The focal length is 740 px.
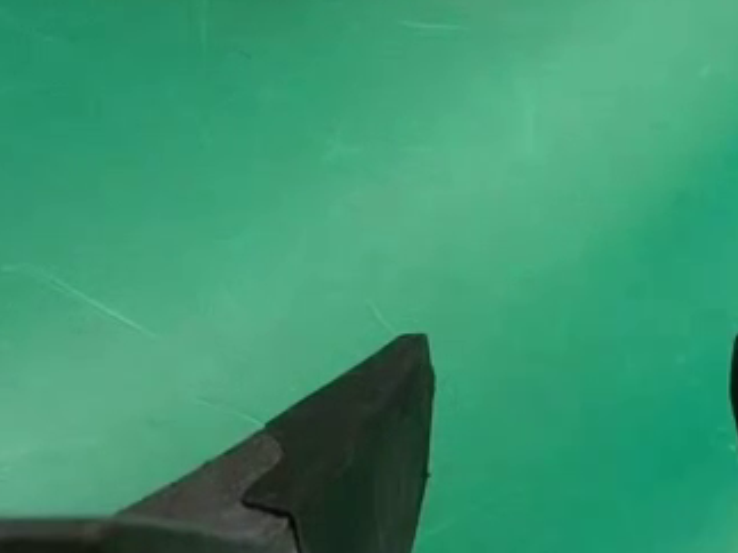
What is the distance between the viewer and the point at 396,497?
8.7 cm

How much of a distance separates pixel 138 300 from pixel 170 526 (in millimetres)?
131

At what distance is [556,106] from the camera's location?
27.2 cm

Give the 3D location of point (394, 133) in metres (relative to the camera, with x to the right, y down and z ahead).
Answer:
(0.008, -0.044, 0.228)

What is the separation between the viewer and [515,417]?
0.199m

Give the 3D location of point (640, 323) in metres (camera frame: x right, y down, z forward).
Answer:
(0.091, 0.016, 0.238)

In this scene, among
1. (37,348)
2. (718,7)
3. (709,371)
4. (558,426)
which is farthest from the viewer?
(718,7)

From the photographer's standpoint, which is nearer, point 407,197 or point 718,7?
point 407,197

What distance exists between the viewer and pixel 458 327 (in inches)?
8.07

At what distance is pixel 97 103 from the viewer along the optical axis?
19.0 centimetres

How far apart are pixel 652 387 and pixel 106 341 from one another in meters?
0.158

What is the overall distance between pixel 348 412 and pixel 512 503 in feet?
0.394

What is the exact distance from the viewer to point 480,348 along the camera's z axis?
0.671 ft

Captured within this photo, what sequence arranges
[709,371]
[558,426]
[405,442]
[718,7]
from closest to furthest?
[405,442]
[558,426]
[709,371]
[718,7]

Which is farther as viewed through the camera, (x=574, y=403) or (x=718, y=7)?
(x=718, y=7)

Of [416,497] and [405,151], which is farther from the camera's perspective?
[405,151]

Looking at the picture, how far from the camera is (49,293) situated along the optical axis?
0.541ft

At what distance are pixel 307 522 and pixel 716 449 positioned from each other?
0.668ft

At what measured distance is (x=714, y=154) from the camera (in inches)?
12.18

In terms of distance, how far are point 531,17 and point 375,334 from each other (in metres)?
0.167

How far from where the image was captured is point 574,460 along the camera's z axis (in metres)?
0.201

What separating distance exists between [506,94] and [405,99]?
4.6cm

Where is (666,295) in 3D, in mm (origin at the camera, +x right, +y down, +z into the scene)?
(105, 7, 250)
